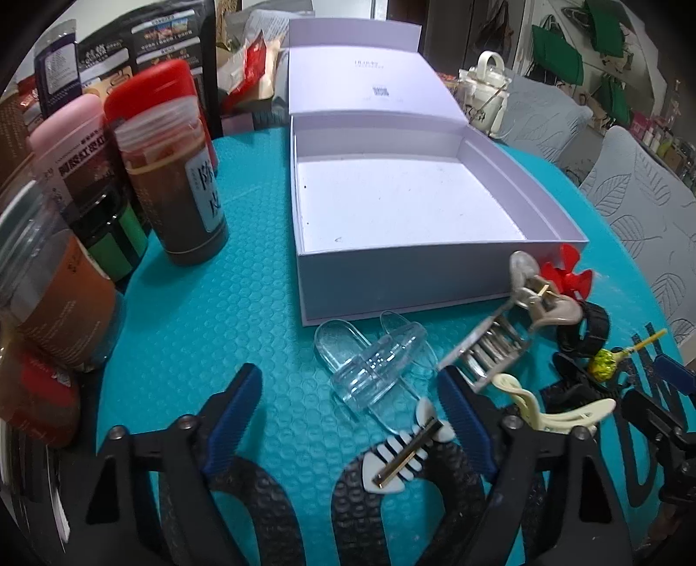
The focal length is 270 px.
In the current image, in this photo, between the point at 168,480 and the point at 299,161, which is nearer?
the point at 168,480

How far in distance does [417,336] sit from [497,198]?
0.213 m

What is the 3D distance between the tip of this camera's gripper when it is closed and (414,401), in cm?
4.4

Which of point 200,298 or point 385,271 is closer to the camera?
point 385,271

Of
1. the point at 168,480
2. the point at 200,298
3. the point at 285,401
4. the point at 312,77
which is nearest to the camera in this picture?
the point at 168,480

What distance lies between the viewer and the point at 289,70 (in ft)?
0.860

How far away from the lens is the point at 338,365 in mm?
141

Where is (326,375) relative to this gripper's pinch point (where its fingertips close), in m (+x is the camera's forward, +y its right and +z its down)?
(0.011, -0.010, 0.009)

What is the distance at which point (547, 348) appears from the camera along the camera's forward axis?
15.4cm

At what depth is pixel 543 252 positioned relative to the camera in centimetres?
13.9

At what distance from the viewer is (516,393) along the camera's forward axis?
9.9cm

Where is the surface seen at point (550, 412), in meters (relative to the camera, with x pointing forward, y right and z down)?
(0.124, 0.133, 0.077)

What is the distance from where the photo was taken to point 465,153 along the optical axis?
28.7 cm

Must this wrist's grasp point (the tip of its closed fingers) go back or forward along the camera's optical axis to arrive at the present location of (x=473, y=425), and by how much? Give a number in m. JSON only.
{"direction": "back", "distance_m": 0.058}

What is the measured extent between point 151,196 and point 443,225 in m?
0.229

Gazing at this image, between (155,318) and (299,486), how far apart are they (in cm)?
14.4

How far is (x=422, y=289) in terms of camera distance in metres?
0.151

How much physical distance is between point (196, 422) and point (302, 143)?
0.290 meters

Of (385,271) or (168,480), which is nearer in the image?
(168,480)

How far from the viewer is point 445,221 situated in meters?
0.224

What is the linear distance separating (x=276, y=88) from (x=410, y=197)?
26.9 centimetres

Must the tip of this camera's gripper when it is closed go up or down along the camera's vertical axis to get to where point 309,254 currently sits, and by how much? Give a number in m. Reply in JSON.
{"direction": "up", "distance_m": 0.052}

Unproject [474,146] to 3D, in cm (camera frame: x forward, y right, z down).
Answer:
(26.7, 15.9, -18.5)

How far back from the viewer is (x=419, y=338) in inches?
5.67

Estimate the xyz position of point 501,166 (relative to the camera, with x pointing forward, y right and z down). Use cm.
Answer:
(23.1, 17.0, -14.0)

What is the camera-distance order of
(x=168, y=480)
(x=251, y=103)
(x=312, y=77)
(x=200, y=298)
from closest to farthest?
(x=168, y=480) < (x=200, y=298) < (x=312, y=77) < (x=251, y=103)

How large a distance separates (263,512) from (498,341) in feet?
0.506
